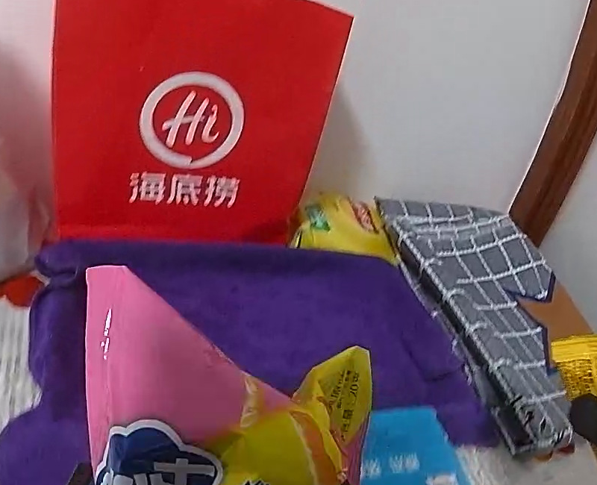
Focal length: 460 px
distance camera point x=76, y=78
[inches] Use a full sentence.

The camera is separated from point x=76, y=78 by 12.0 inches.

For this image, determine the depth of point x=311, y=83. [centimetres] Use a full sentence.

Looking through the camera, point x=311, y=83 is about 37.2 centimetres away.

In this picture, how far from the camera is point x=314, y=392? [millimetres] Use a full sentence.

Seen from the camera, point x=314, y=392 lies at a depth of 109 millimetres.

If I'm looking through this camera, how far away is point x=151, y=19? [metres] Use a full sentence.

The range from the camera to point x=151, y=19 is 0.302 metres.

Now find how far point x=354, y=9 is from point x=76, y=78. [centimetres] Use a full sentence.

Point x=76, y=78 and point x=354, y=9 sit about 30.5 centimetres from each other.

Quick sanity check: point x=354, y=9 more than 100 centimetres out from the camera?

no

